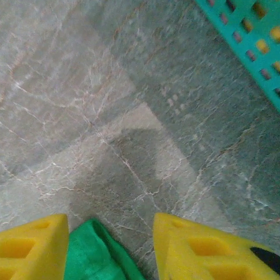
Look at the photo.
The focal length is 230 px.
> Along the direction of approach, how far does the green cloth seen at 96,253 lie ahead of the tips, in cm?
1.5 cm or so.
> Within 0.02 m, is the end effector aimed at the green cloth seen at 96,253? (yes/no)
No.
